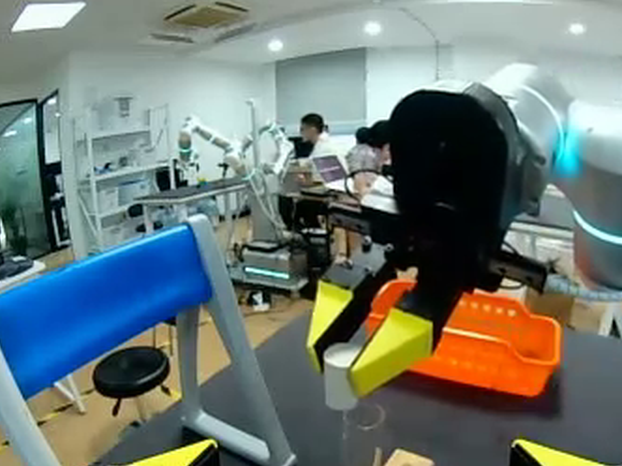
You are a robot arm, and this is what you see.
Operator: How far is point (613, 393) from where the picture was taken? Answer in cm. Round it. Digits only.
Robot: 42
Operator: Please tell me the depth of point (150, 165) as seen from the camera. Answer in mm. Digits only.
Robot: 4562
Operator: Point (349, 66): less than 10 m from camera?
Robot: Yes.
